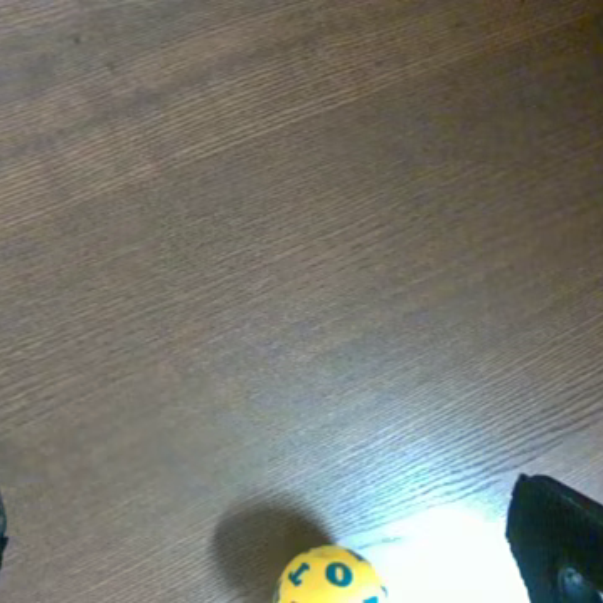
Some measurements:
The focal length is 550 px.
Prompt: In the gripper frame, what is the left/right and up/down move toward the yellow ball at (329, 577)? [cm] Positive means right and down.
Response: [3.4, 17.9]

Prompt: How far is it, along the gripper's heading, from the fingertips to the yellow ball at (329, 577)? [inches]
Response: 5.0

